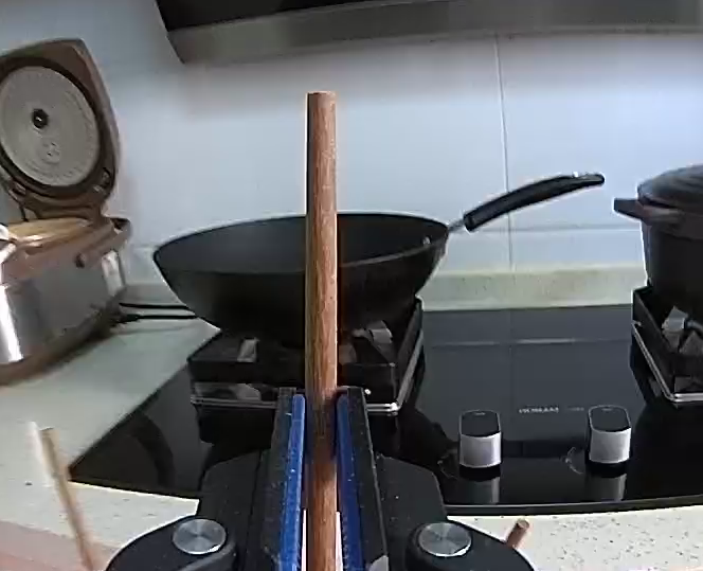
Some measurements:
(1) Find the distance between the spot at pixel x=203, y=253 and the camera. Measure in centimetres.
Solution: 74.0 cm
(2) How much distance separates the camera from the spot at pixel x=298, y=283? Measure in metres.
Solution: 0.547 m
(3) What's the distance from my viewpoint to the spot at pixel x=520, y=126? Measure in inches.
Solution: 34.0 in
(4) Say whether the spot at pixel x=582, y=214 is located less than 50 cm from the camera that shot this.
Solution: no
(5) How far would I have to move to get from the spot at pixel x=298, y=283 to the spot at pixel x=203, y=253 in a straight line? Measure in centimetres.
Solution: 23.2 cm
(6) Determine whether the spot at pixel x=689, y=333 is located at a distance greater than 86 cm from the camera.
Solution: no
